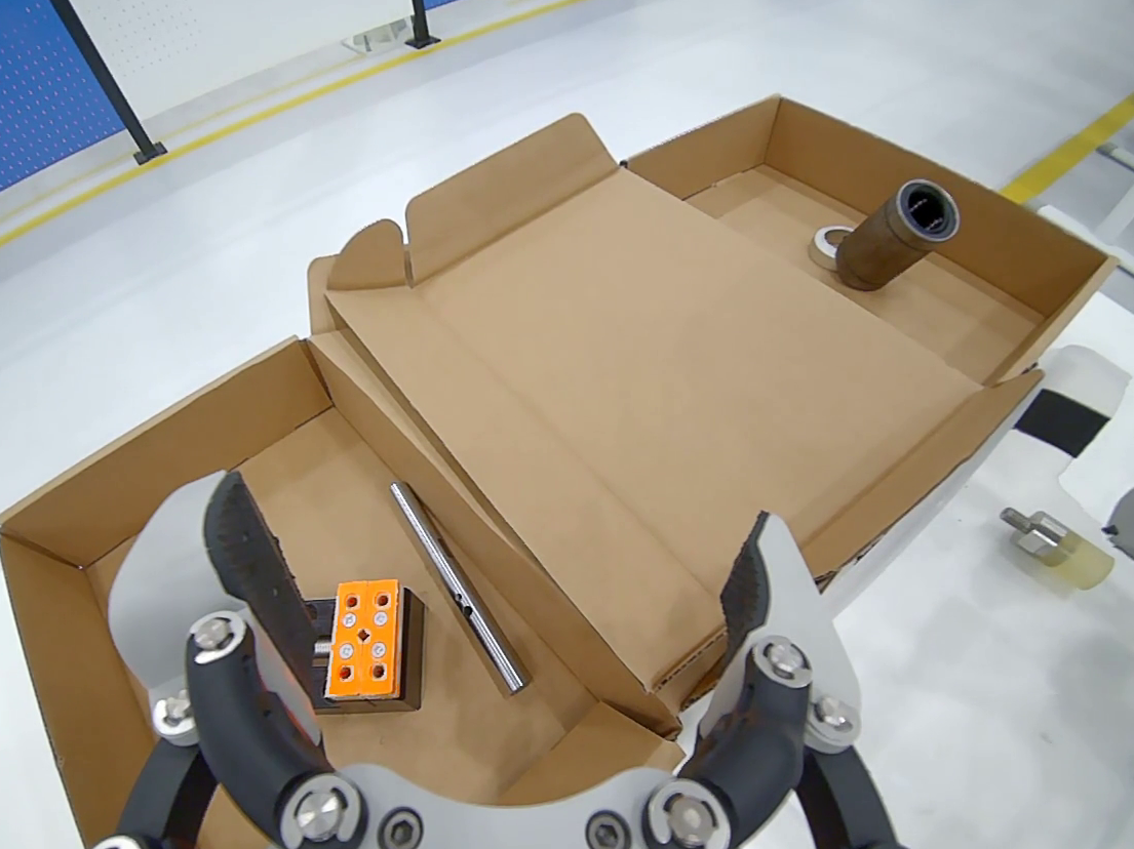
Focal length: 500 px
quick one: does the orange terminal block located at x=363, y=641 move right or left to get to the brown cylindrical bushing located at x=899, y=231? -> Right
Is the brown cylindrical bushing located at x=899, y=231 wider than 4 in in width? -> No
If the robot picked up the brown cylindrical bushing located at x=899, y=231, would it need to carry it left or right to reach the steel rod located at x=457, y=587? -> Left
To reach the brown cylindrical bushing located at x=899, y=231, which vertical direction in the picture must the steel rod located at x=457, y=587 travel? -> Up
Image question: is the orange terminal block located at x=363, y=641 up or down from the brown cylindrical bushing located at x=899, y=231? -> Down
